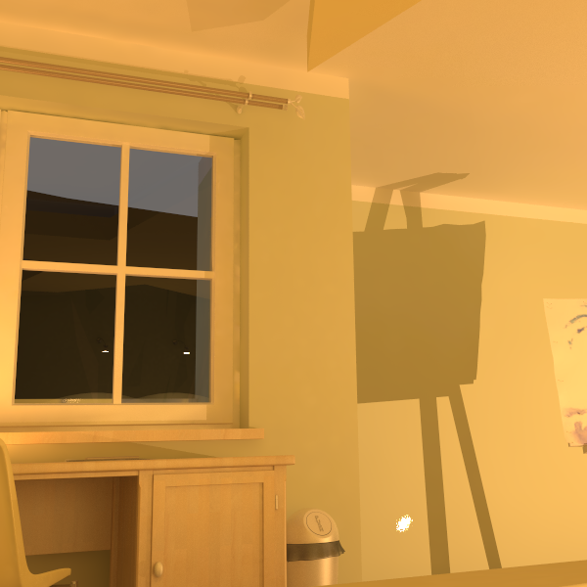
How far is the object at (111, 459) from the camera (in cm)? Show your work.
Endpoints: (80, 459), (135, 457)
True size ≈ 17.1 cm
Size in pixels = √((135 - 80)² + (459 - 457)²) = 55 px
Focal length ≈ 870 px
Distance = focal length · true size / size in pixels = 870 · 17.1 / 55 = 270.5 cm
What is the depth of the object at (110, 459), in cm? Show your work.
Endpoints: (67, 460), (153, 459)
True size ≈ 27.9 cm
Size in pixels = √((153 - 67)² + (460 - 459)²) = 86 px
Distance = focal length · true size / size in pixels = 870 · 27.9 / 86 = 282.2 cm
